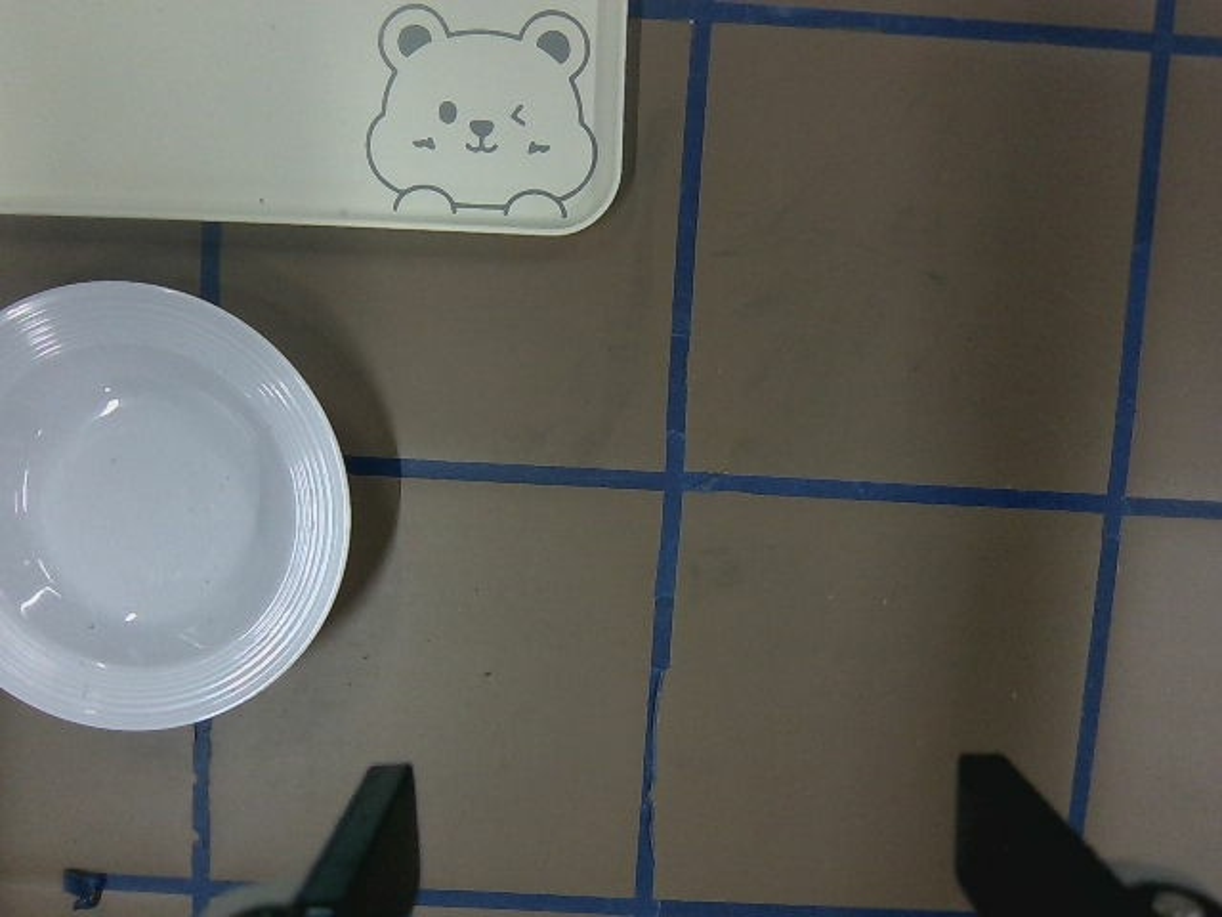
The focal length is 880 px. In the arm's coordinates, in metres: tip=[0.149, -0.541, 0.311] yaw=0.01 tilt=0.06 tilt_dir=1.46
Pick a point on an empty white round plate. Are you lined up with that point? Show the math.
Empty white round plate: pixel (327, 518)
Going straight down, the gripper lands at: (636, 545)
Error right in the image ≈ -0.156 m
Error up in the image ≈ 0.021 m
Image right, in the arm's axes = (cos(yaw), sin(yaw)) = (cos(0.01), sin(0.01)) = (1.000, 0.010)
Image up, in the arm's axes = (-sin(yaw), cos(yaw)) = (-0.010, 1.000)
Move = error right × image right + error up × image up = -0.156 × (1.000, 0.010) + 0.021 × (-0.010, 1.000) = (-0.156, 0.019) m
Target = tip + move = (0.149, -0.541) + (-0.156, 0.019) = (-0.007, -0.522) m
Distance to move = √((-0.156)² + 0.019²) = 0.157 m
Lined up (within 0.02 m)? 0.157 ≥ 0.02, so no
